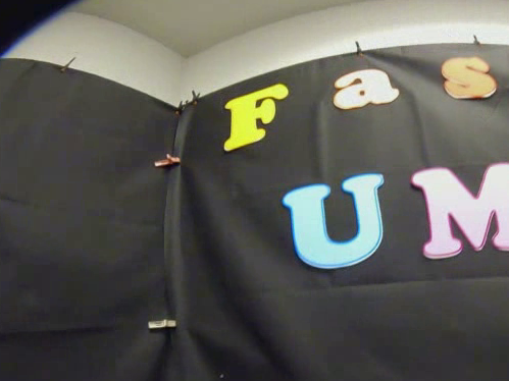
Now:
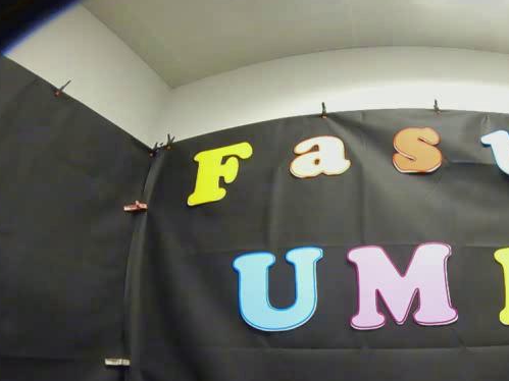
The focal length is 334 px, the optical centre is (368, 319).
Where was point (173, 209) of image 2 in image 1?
[209, 157]
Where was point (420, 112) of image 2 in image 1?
[462, 46]
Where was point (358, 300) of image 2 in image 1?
[429, 225]
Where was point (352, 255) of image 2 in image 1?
[417, 178]
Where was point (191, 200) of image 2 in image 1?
[228, 145]
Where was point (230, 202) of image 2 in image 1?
[271, 141]
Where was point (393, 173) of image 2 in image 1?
[447, 99]
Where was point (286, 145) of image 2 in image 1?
[324, 82]
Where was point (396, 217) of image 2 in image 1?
[458, 139]
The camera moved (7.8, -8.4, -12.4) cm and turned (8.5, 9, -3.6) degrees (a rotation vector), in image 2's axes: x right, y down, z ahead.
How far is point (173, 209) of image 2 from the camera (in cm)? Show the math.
Match in image 1: (209, 157)
Lens distortion: too large to triangulate
Depth ≈ 122.9 cm
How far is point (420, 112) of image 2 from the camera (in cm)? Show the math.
Match in image 1: (462, 46)
Lens distortion: too large to triangulate
Depth ≈ 136.5 cm
